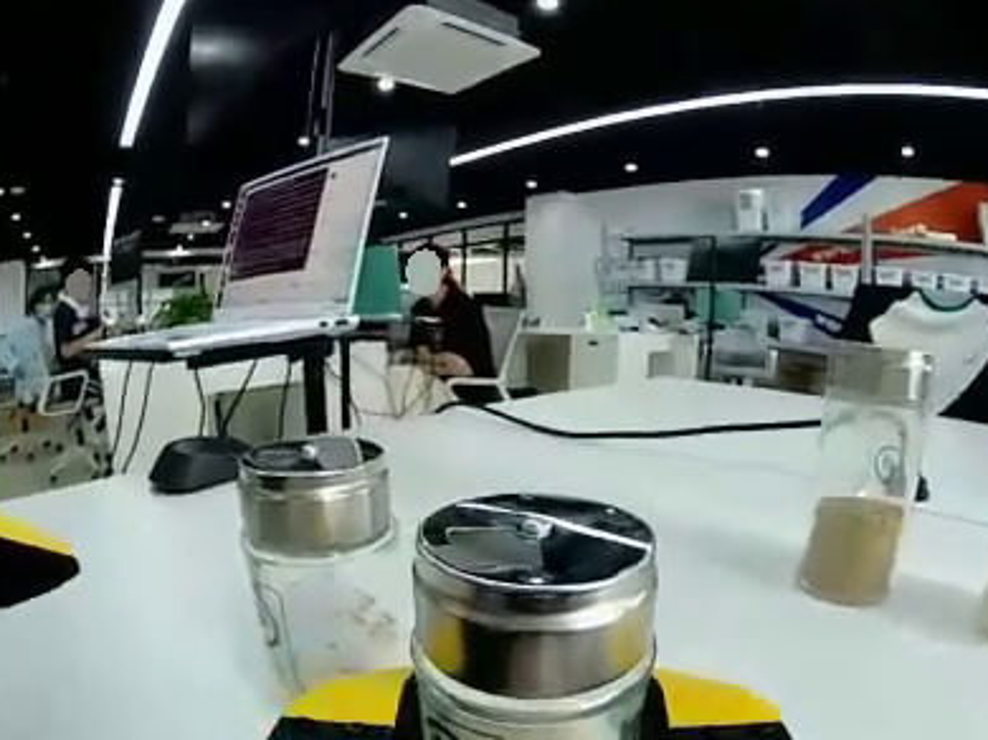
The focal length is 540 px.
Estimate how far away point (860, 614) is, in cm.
20.6
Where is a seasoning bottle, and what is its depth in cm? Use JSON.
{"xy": [872, 437], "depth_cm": 20.1}
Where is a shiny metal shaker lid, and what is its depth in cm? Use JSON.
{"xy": [533, 586], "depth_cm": 7.9}
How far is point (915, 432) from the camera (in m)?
0.196
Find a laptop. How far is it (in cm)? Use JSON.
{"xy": [297, 234], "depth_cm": 65.1}
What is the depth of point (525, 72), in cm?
359.0
